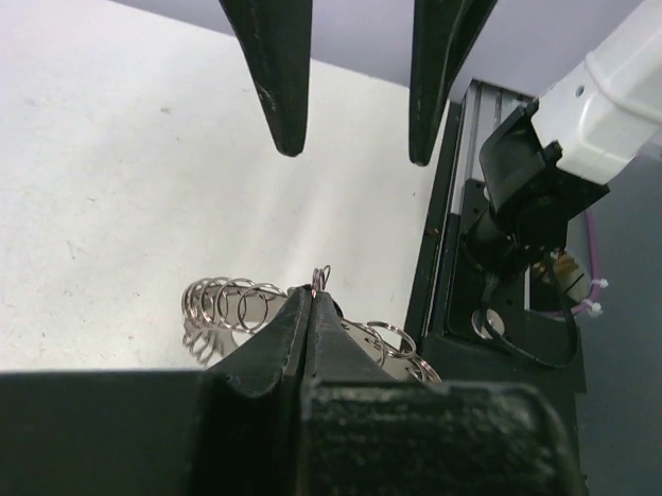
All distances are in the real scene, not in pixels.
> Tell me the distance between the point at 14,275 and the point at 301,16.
33.4 cm.
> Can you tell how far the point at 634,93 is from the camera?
23.9 cm.
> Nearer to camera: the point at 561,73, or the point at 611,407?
The point at 611,407.
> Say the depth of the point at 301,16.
14.1 cm.
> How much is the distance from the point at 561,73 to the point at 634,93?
37.1 cm.
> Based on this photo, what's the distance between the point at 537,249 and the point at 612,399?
14.6 cm.
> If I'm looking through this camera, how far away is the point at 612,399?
35.4 cm.
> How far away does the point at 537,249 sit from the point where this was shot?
34.5 cm.
